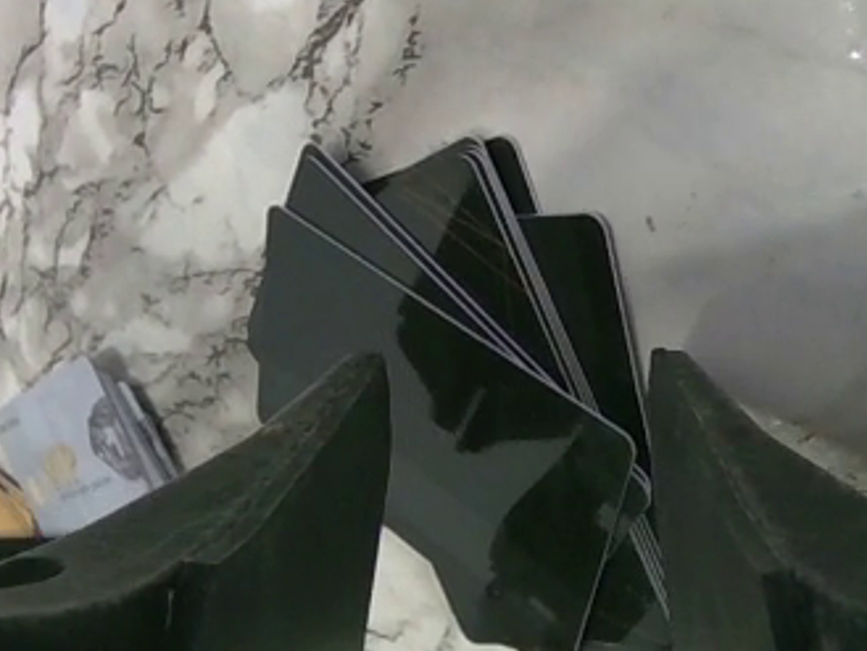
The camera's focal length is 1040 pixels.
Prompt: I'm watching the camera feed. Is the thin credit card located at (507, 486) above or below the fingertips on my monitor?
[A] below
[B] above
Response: A

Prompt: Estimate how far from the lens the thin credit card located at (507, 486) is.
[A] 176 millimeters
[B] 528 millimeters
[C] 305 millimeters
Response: A

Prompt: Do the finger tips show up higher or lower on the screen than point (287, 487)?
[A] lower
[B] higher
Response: B

